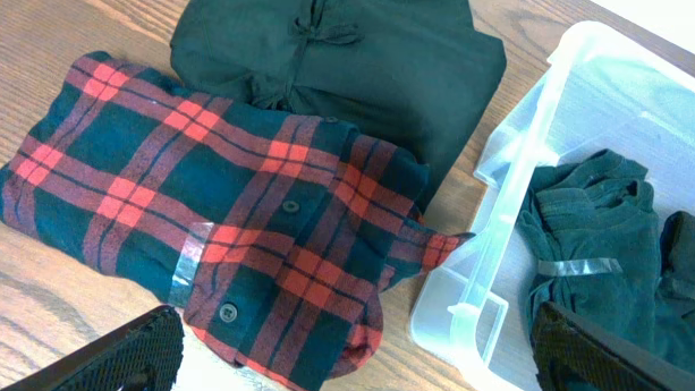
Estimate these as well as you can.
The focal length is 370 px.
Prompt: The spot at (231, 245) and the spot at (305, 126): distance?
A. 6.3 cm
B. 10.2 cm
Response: B.

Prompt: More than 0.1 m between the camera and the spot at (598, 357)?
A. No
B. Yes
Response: A.

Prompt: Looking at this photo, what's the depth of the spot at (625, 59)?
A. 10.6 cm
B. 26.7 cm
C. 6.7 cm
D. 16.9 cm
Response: B.

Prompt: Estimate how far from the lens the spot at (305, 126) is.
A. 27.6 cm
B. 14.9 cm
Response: A.

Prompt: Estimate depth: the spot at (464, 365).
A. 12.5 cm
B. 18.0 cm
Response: B.

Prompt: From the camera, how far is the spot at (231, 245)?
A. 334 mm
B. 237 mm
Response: B.

